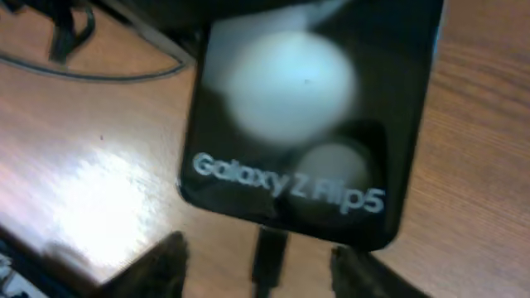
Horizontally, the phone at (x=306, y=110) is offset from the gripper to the right.
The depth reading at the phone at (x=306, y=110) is three inches.
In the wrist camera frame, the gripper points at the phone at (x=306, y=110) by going up.
